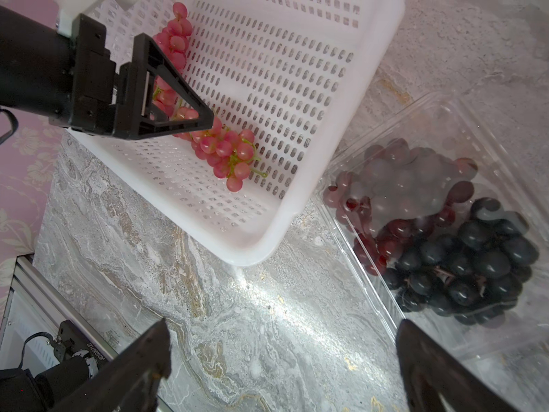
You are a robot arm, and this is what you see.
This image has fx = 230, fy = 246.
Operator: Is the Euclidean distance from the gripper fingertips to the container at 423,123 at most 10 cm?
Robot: no
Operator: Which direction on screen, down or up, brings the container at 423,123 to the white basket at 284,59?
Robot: up
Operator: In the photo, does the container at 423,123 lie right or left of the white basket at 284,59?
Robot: right
